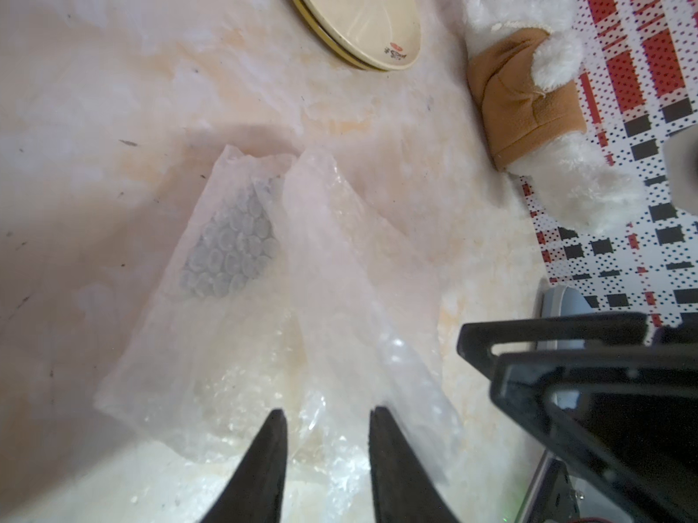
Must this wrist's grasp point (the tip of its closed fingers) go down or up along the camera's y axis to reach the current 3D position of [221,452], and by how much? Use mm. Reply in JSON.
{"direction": "down", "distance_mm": 33}

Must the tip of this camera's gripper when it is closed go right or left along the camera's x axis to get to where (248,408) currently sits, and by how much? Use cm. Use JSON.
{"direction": "left", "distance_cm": 4.2}

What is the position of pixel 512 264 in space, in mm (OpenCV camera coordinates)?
(206, 3, 393)

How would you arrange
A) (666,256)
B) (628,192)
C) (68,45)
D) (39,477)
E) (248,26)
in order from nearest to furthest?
(39,477)
(68,45)
(248,26)
(628,192)
(666,256)

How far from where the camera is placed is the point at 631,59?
40.1cm

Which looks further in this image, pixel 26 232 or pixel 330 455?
pixel 330 455

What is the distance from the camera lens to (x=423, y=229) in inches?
10.90

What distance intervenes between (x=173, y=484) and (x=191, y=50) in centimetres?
20.5

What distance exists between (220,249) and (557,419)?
14.3cm

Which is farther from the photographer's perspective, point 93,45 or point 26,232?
point 93,45

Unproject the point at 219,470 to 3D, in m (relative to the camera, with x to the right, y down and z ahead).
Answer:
(-0.061, 0.092, 0.134)

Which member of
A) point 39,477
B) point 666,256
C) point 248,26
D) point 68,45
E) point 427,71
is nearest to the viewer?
point 39,477

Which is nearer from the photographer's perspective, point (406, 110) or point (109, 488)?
point (109, 488)

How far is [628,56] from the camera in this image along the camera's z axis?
401 mm

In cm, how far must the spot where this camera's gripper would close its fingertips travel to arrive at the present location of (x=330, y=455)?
7.1

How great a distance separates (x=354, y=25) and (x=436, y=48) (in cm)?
16.3

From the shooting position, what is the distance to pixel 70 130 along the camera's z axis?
0.12 m

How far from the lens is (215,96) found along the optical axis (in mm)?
162

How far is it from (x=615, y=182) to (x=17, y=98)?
42.3 cm

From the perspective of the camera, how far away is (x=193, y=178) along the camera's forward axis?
0.15 m

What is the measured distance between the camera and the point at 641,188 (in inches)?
11.56

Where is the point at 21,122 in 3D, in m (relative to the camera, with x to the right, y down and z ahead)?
(-0.131, -0.052, 0.106)

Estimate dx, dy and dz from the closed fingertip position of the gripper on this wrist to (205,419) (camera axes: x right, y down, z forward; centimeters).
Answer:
(-5.7, 1.7, 3.3)

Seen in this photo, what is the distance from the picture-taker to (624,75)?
1.337 feet

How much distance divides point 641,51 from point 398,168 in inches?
15.11

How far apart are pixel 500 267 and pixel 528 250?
0.11m

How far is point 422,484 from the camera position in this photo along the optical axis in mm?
66
